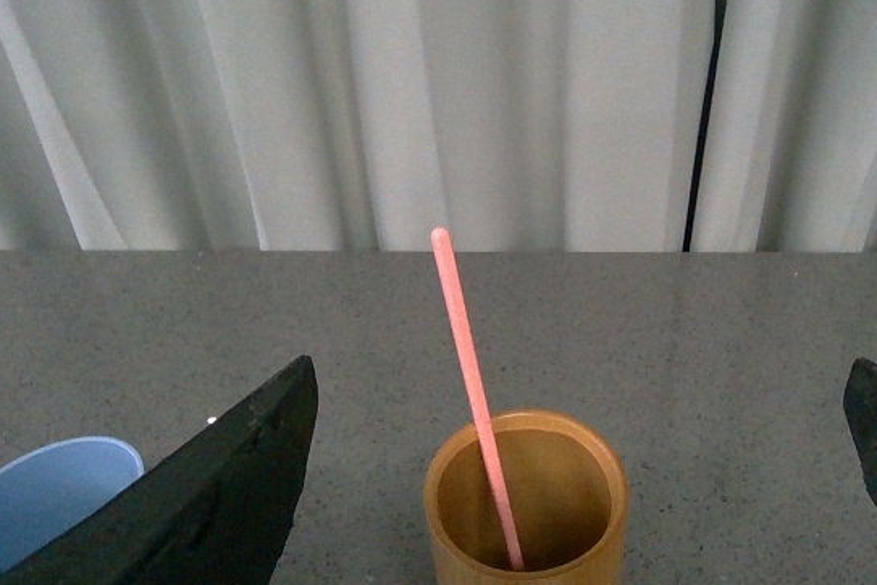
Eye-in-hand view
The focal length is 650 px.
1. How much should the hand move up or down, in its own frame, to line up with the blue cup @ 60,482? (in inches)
The up/down offset of the blue cup @ 60,482 from the tool axis, in the gripper's own frame, is 7.3 inches down.
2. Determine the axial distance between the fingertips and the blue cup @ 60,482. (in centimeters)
Around 12.6 centimeters to go.
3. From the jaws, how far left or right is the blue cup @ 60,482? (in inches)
8.9 inches left to line up with the blue cup @ 60,482.
